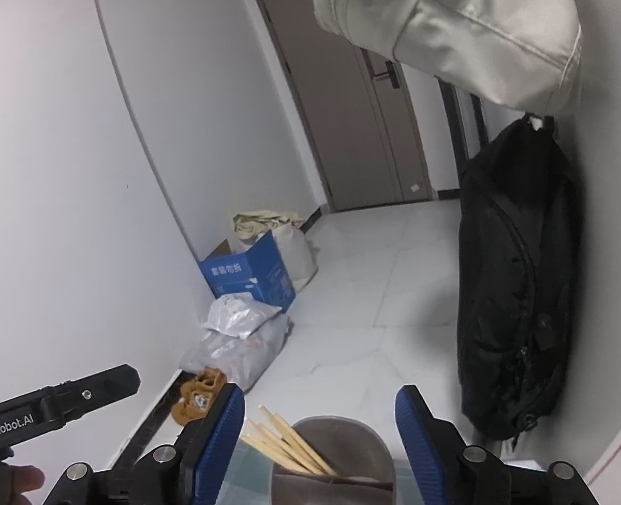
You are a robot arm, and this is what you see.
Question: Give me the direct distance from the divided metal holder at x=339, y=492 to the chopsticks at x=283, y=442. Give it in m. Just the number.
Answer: 0.06

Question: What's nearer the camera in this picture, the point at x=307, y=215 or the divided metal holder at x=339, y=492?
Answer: divided metal holder at x=339, y=492

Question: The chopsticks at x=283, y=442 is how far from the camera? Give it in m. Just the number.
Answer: 0.23

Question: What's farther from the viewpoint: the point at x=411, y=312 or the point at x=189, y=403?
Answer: point at x=411, y=312

